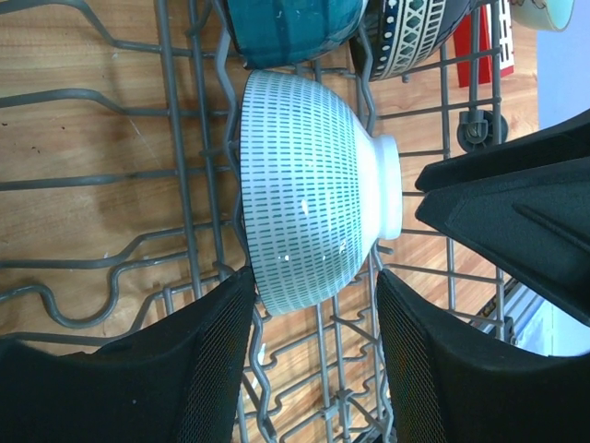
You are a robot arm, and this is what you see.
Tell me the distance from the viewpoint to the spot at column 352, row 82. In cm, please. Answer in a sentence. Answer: The camera is 28.6 cm from the spot at column 352, row 82.
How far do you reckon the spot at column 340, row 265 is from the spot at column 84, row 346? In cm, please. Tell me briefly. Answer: Best guess: 12.1 cm.
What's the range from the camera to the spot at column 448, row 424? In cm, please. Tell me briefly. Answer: It's 6.4 cm away.
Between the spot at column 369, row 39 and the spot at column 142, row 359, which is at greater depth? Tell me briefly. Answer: Probably the spot at column 369, row 39.
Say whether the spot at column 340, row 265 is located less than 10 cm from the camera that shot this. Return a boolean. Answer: False
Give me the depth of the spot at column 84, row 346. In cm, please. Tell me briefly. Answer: It's 18.0 cm away.
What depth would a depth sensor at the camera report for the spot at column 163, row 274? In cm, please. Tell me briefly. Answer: It's about 20.2 cm away.
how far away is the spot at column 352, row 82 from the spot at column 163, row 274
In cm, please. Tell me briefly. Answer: roughly 18.6 cm
